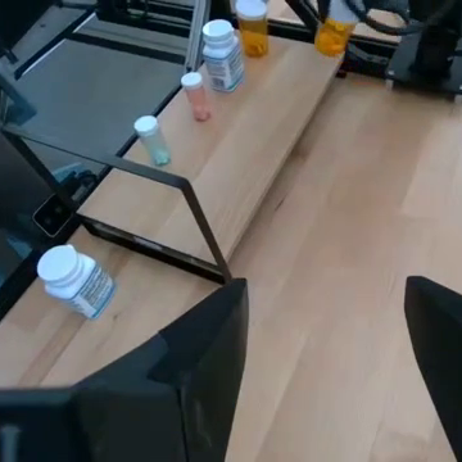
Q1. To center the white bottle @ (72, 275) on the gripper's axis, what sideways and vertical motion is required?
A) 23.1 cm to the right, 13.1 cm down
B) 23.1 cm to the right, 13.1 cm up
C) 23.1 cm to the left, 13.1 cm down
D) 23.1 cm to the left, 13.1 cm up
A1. C

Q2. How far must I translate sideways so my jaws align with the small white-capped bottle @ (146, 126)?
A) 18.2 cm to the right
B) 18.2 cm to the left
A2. B

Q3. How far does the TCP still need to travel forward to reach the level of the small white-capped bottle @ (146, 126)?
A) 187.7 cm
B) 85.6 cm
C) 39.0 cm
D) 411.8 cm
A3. C

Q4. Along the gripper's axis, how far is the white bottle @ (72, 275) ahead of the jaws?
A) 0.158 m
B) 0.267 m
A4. B

